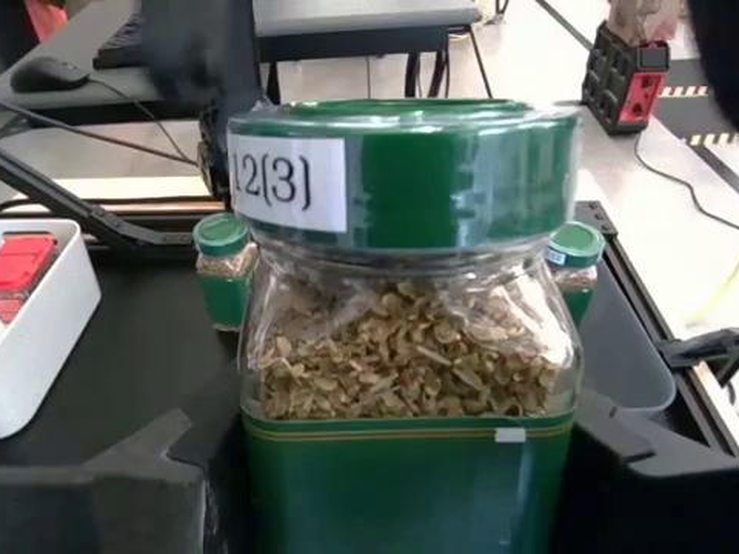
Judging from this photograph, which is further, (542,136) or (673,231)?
(673,231)

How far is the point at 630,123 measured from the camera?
232.2 cm

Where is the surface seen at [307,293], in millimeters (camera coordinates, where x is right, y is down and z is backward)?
(-9, 2, -69)

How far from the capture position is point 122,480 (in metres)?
0.04

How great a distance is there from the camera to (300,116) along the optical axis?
2.54 inches

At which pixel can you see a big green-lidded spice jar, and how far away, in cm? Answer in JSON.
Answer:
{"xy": [407, 310], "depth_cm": 6.6}

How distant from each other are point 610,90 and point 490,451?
2.67 m

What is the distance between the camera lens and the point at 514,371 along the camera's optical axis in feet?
0.23

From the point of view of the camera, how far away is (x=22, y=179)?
0.47 metres

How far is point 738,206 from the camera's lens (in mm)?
1972

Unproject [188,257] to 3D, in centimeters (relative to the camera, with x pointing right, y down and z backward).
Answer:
(-20.4, -2.1, -54.9)

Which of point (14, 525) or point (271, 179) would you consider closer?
point (14, 525)

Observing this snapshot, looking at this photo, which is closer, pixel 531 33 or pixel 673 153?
pixel 673 153

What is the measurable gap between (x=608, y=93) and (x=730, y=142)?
1.836 ft

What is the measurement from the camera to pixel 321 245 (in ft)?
0.21

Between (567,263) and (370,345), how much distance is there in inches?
13.55

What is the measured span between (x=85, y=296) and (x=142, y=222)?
14.1 cm

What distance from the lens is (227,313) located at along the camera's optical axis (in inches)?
17.51
